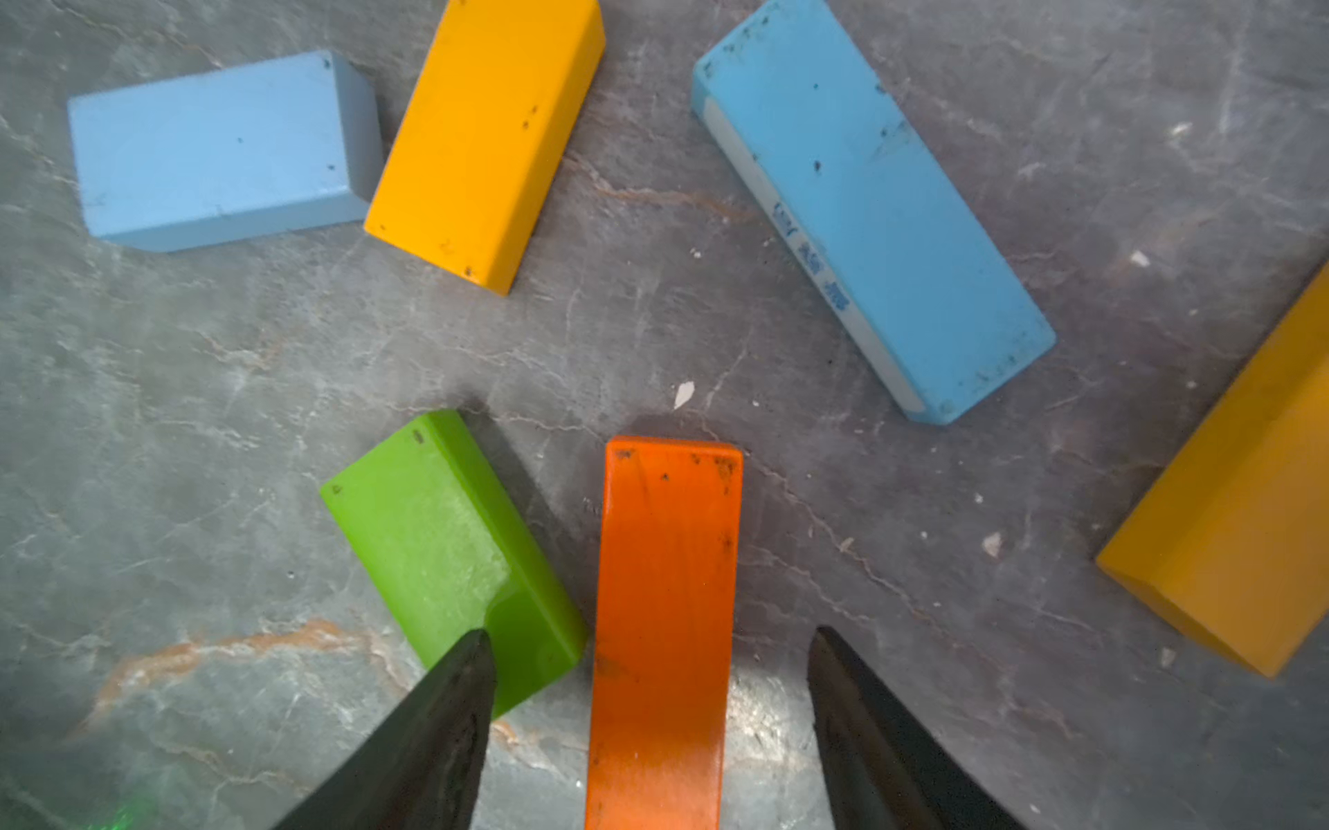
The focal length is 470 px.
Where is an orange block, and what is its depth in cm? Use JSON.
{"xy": [671, 482], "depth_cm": 9.8}
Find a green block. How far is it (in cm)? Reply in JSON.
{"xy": [422, 508], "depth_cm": 10.1}
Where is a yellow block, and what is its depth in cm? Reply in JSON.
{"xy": [514, 53], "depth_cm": 9.7}
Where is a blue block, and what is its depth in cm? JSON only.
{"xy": [246, 151], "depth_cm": 10.0}
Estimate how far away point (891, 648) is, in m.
0.111
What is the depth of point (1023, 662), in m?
0.109
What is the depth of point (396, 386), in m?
0.115
